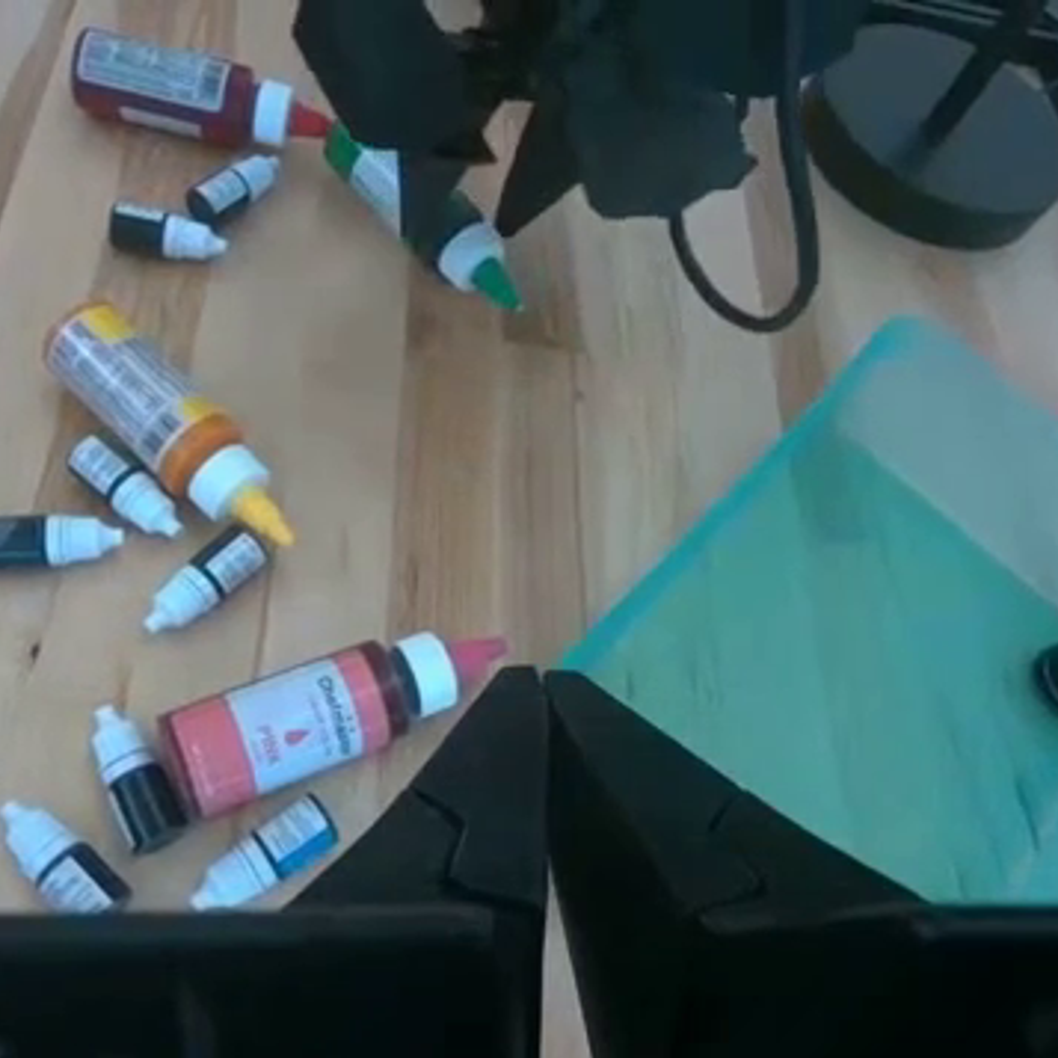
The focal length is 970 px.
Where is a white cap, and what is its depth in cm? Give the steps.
Position in the image: (428, 656)
Endpoints: (418, 636), (443, 709)
Span in the image = sqrt((443 - 418)^2 + (709 - 636)^2) = 77 px
Real span ≈ 2.6 cm
Depth = focal length * real span / span in the image = 970 * 2.6 / 77 = 32.8 cm
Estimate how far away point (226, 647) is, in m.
0.345
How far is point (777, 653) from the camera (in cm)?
38.6
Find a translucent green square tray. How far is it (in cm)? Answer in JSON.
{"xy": [929, 534], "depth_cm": 42.8}
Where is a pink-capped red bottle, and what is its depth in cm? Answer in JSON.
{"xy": [179, 90], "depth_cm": 42.8}
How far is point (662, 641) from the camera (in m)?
0.379
